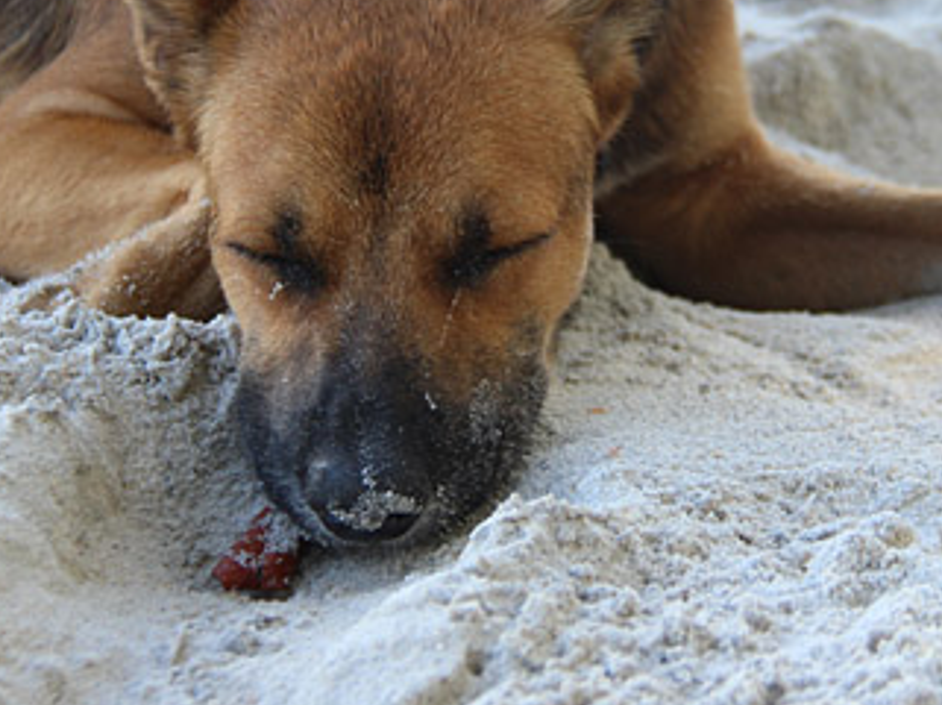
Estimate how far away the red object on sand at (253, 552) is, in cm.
226.8
